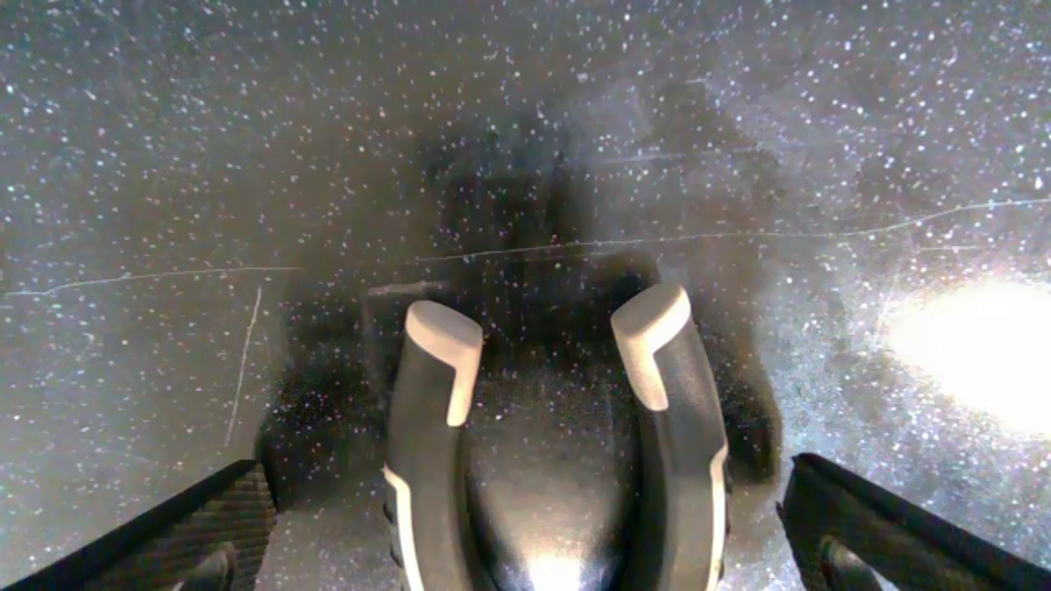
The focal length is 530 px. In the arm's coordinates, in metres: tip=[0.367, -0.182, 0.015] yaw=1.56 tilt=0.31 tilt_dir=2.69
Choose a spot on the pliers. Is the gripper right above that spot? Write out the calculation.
Pliers: pixel (674, 560)
Where the gripper would land: (513, 478)
Offset right in the image ≈ 0.026 m
Offset up in the image ≈ -0.008 m
Image right, in the arm's axes = (cos(yaw), sin(yaw)) = (cos(1.56), sin(1.56)) = (0.011, 1.000)
Image up, in the arm's axes = (-sin(yaw), cos(yaw)) = (-1.000, 0.011)
Move = offset right · image right + offset up · image up = 0.026 · (0.011, 1.000) + (-0.008) · (-1.000, 0.011) = (0.008, 0.026) m
Goal = tip + move = (0.367, -0.182) + (0.008, 0.026) = (0.375, -0.156) m
Distance to move = √(0.008² + 0.026²) = 0.027 m
Lined up (within 0.02 m)? 0.027 ≥ 0.02, so no
